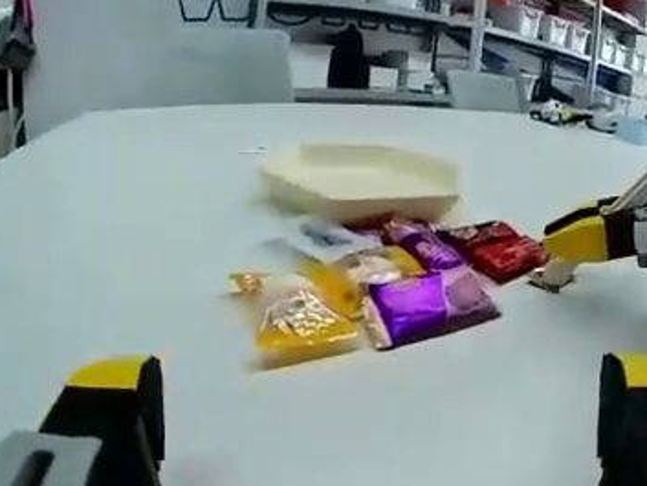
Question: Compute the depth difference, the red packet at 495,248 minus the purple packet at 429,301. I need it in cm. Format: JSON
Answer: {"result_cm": 6.0}

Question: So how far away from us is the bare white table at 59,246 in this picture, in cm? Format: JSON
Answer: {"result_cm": 27.1}

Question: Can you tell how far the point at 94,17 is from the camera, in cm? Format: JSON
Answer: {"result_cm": 189.3}

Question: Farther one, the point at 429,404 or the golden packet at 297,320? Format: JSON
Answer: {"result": "golden packet at 297,320"}

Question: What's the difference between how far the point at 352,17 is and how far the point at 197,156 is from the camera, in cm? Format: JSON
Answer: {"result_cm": 189.7}

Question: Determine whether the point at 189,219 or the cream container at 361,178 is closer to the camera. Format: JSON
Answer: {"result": "point at 189,219"}

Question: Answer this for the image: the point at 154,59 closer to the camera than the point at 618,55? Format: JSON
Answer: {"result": true}

